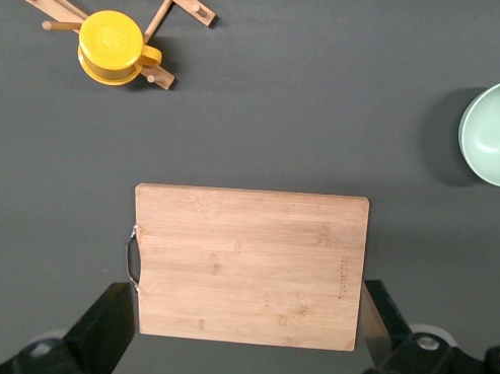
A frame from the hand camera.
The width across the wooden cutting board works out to 32.3 centimetres.
